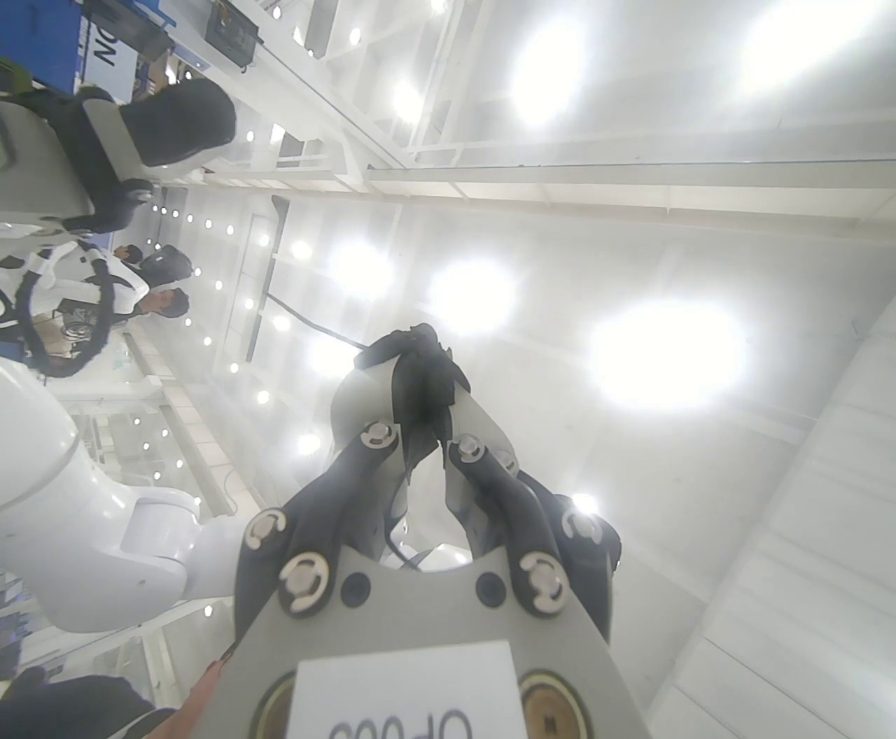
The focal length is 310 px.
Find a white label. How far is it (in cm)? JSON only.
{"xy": [401, 688], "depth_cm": 4.6}
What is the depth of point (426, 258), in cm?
584.5
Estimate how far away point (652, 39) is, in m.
3.55
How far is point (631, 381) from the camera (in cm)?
459.2
